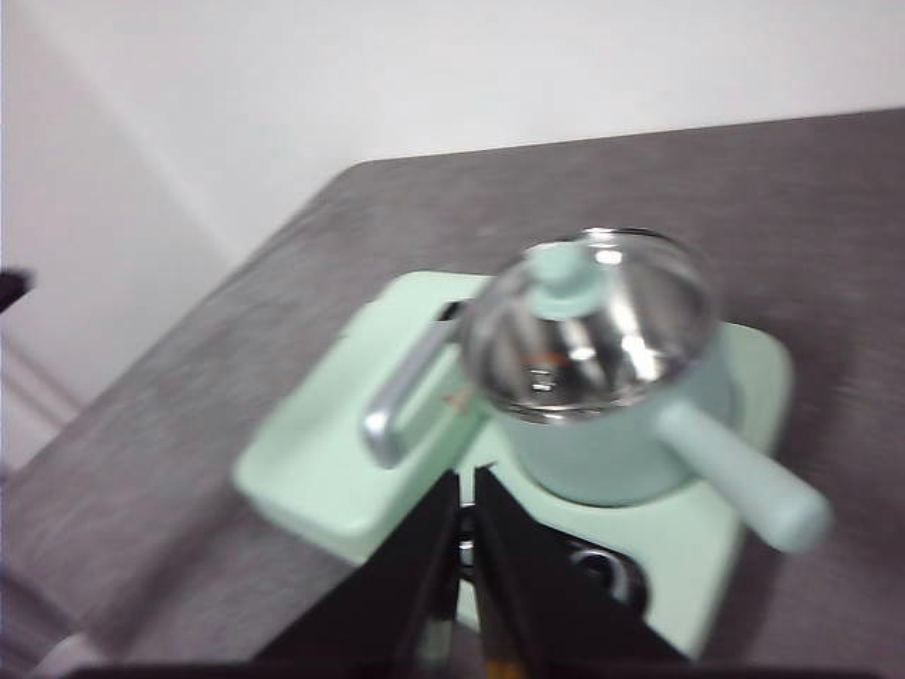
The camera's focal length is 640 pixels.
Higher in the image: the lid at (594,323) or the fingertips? The lid at (594,323) is higher in the image.
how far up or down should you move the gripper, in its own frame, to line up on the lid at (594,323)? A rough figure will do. It's 5 centimeters down.
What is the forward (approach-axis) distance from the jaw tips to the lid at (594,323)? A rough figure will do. Roughly 25 centimeters ahead of the tips.
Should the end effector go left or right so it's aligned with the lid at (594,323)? Looks like right.
